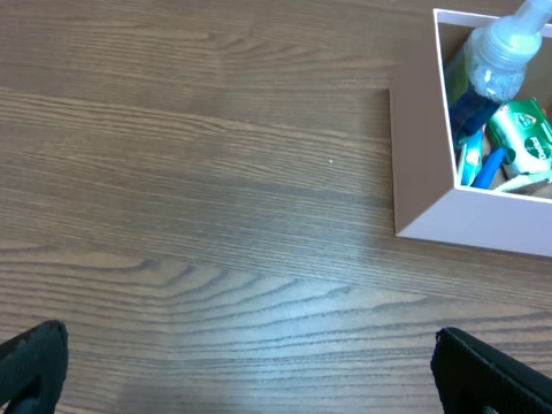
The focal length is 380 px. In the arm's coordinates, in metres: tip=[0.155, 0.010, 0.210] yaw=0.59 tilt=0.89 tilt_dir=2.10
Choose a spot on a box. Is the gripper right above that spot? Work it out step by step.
Box: pixel (450, 213)
Spot straight below the gripper: (228, 366)
Gap right in the image: about 0.167 m
Gap up in the image: about 0.109 m
Image right, in the arm's axes = (cos(yaw), sin(yaw)) = (cos(0.59), sin(0.59)) = (0.831, 0.556)
Image up, in the arm's axes = (-sin(yaw), cos(yaw)) = (-0.556, 0.831)
Move = gap right * image right + gap up * image up = 0.167 * (0.831, 0.556) + 0.109 * (-0.556, 0.831) = (0.078, 0.183) m
Target = tip + move = (0.155, 0.010) + (0.078, 0.183) = (0.233, 0.193) m
Length of the move = sqrt(0.078^2 + 0.183^2) = 0.199 m
Lined up (within 0.02 m)? 0.199 >= 0.02, so no
